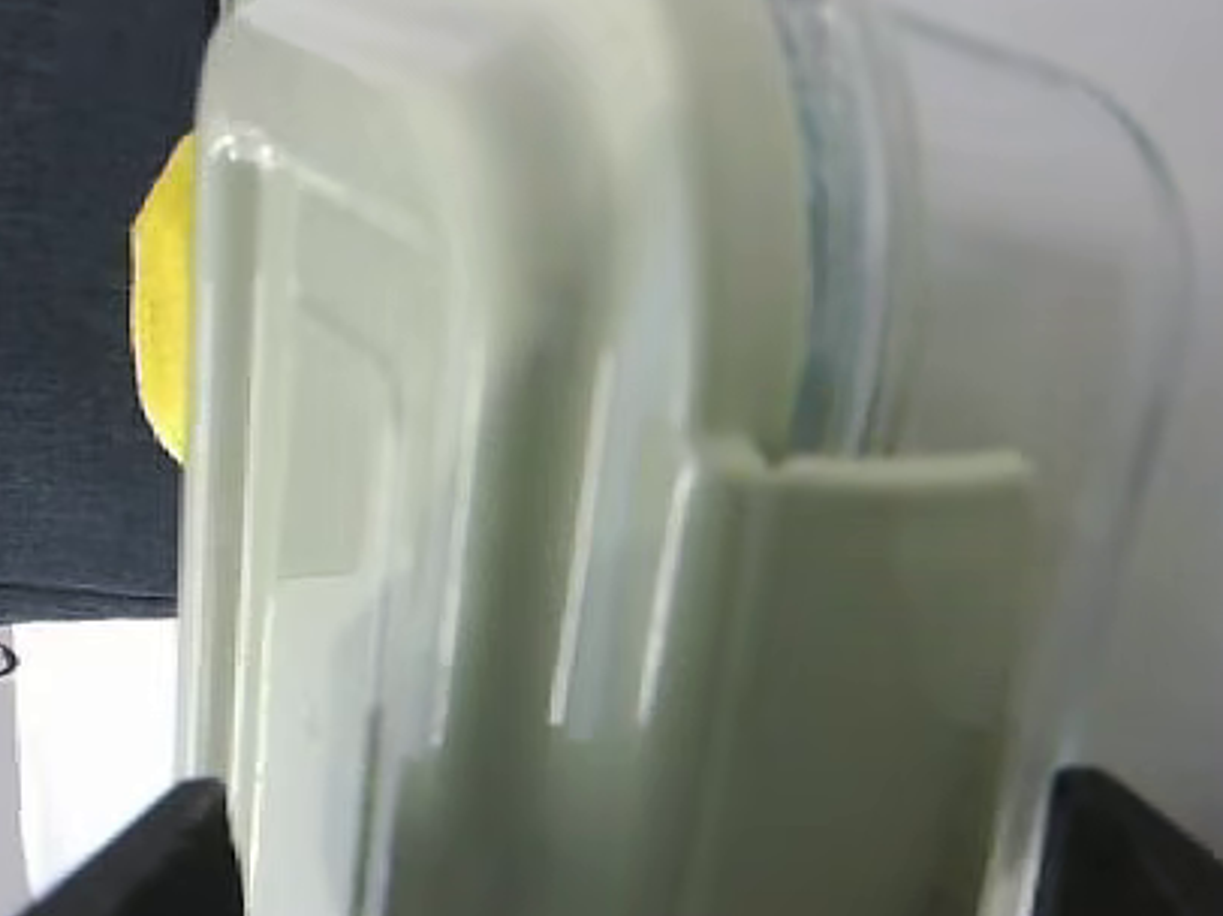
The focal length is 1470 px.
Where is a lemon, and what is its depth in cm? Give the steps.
Location: (158, 332)
Endpoints: (160, 444), (164, 166)
Span in the image = sqrt((164 - 160)^2 + (444 - 166)^2) = 278 px
True span ≈ 4.8 cm
Depth = focal length * true span / span in the image = 1470 * 4.8 / 278 = 25.4 cm
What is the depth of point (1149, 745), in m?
0.122
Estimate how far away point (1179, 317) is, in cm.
11.7
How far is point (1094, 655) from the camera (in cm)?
12.6
